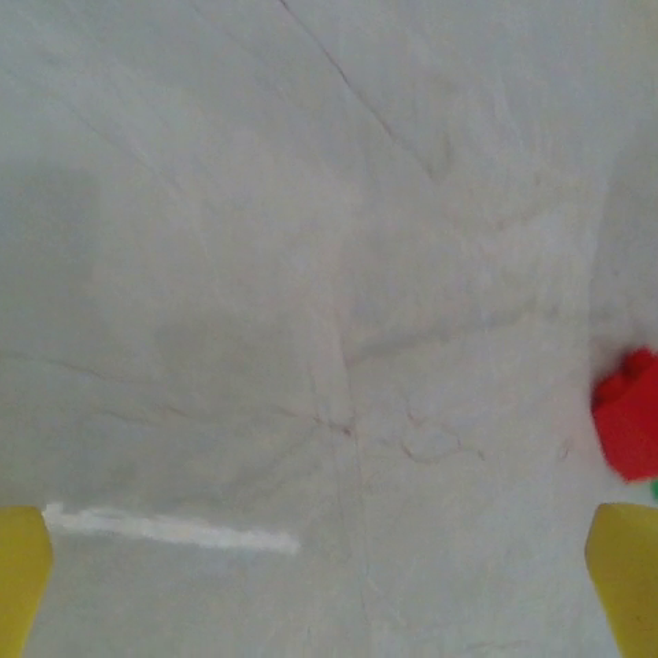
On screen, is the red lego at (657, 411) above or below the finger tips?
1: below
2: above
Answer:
2
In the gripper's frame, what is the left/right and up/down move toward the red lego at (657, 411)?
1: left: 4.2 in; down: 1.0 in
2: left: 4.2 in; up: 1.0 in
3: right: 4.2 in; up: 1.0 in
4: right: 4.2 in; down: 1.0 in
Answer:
4
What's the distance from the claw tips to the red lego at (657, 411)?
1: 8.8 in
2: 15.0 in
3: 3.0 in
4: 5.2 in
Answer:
4
